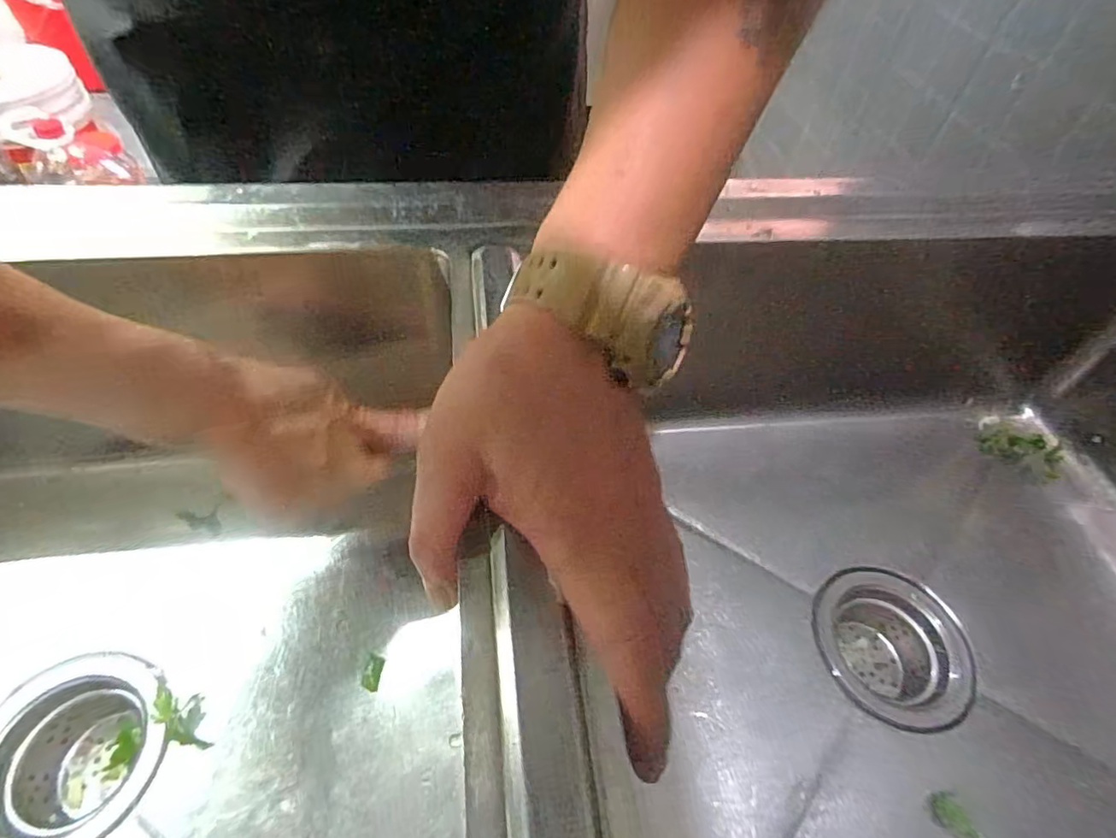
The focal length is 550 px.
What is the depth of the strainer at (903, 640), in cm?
42.3
